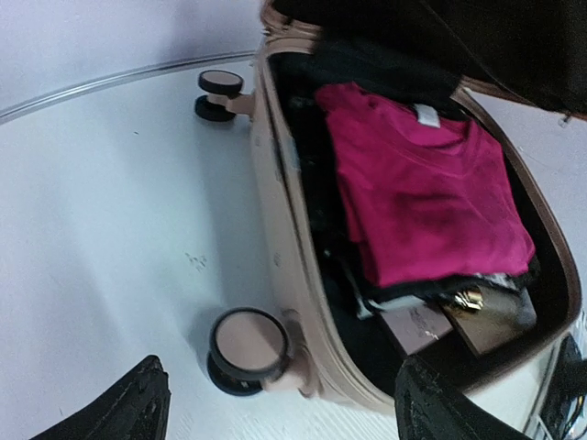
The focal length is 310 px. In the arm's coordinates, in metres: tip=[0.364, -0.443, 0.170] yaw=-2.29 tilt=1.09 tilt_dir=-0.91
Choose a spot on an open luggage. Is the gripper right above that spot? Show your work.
Open luggage: pixel (275, 212)
Going straight down, the gripper lands at: (214, 392)
Gap right in the picture: about 0.020 m
Gap up in the picture: about 0.118 m
Picture right, in the arm's axes = (cos(yaw), sin(yaw)) = (cos(-2.29), sin(-2.29)) = (-0.659, -0.752)
Picture up, in the arm's axes = (-sin(yaw), cos(yaw)) = (0.752, -0.659)
Move = gap right * picture right + gap up * picture up = 0.020 * (-0.659, -0.752) + 0.118 * (0.752, -0.659) = (0.076, -0.093) m
Target = tip + move = (0.364, -0.443) + (0.076, -0.093) = (0.440, -0.536) m
Length of the move = sqrt(0.076^2 + (-0.093)^2) = 0.120 m
Lined up (within 0.02 m)? 0.120 >= 0.02, so no
